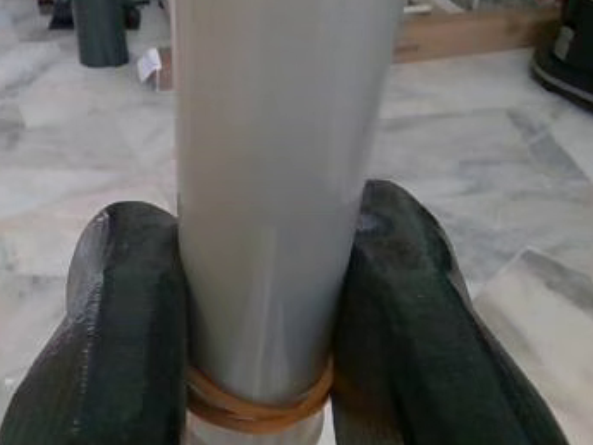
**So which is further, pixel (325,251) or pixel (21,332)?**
Pixel (21,332)

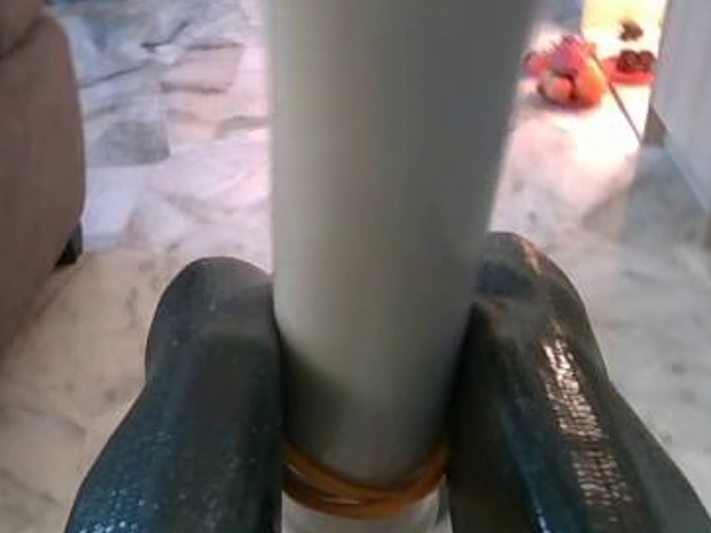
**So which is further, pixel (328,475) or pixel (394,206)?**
Pixel (328,475)

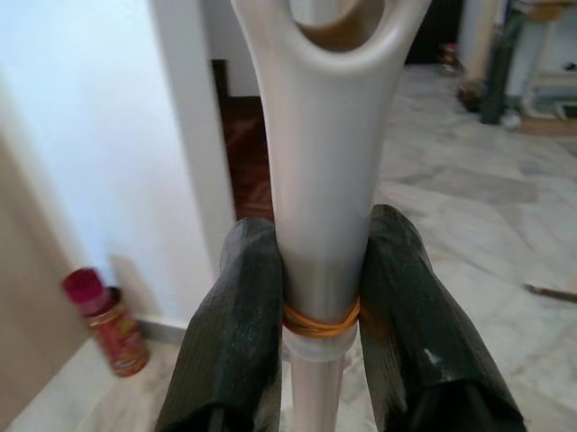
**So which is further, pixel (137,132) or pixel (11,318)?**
Pixel (11,318)

